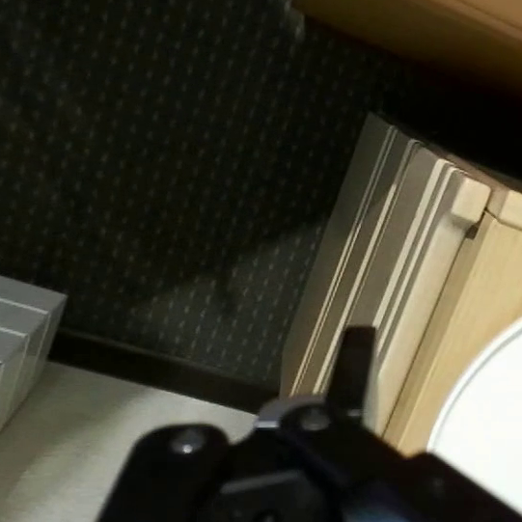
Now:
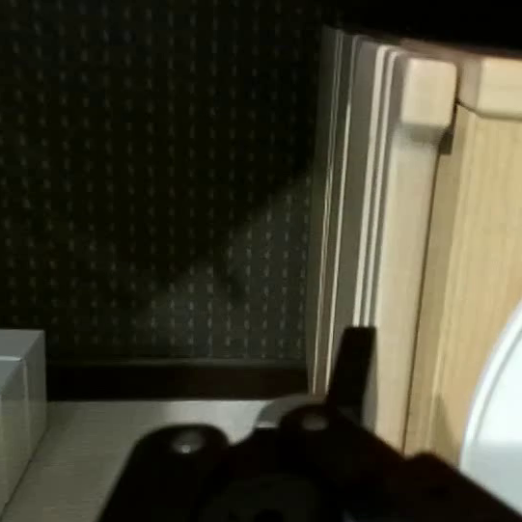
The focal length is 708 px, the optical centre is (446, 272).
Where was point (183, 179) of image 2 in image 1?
[215, 201]
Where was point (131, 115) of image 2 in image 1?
[189, 138]
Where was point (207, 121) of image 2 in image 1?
[250, 159]
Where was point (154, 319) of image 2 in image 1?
[151, 313]
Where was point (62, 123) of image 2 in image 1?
[130, 129]
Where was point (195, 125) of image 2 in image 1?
[239, 160]
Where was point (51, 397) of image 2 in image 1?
[50, 356]
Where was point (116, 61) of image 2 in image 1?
[191, 92]
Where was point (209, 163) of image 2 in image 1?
[241, 193]
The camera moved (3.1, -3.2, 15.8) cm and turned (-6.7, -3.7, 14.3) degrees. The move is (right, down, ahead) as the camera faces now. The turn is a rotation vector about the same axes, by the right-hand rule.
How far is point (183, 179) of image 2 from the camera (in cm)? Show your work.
In image 1: (215, 201)
Lens distortion: small
With the camera's turn undone = (215, 201) rotated by (6.7, 3.7, -14.3) degrees = (241, 173)
Parallax in x = 241 - 183 = 58 px
Pixels from centre = 241 - 446 = -205 px
Depth = (focal length * move right - pixels from centre * move ahead) / parallax = (708 * 3.1 - (-205) * 15.8) / 58 = (2194.8 - (-3239)) / 58 = 5433.8 / 58 = 93.7 cm
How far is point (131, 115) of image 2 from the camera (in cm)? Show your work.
In image 1: (189, 138)
Lens distortion: small
With the camera's turn undone = (189, 138) rotated by (6.7, 3.7, -14.3) degrees = (199, 118)
Parallax in x = 199 - 131 = 68 px
Pixels from centre = 199 - 446 = -247 px
Depth = (focal length * move right - pixels from centre * move ahead) / parallax = (708 * 3.1 - (-247) * 15.8) / 68 = (2194.8 - (-3902.6)) / 68 = 6097.4 / 68 = 89.7 cm
